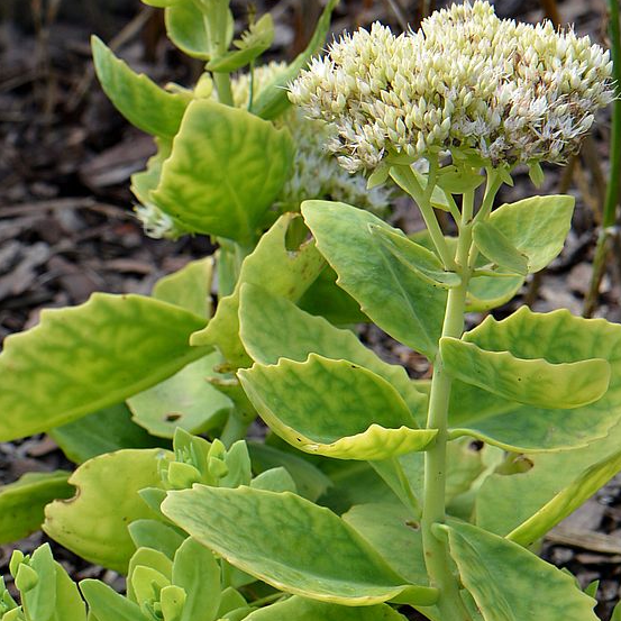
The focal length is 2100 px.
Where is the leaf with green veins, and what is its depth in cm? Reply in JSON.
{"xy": [286, 544], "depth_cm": 65.0}
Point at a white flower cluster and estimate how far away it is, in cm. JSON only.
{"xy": [457, 92], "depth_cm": 60.5}
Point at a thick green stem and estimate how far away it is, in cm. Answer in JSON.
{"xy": [438, 473], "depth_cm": 66.6}
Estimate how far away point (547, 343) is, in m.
0.663
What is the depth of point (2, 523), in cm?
77.7
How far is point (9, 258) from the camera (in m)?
1.068
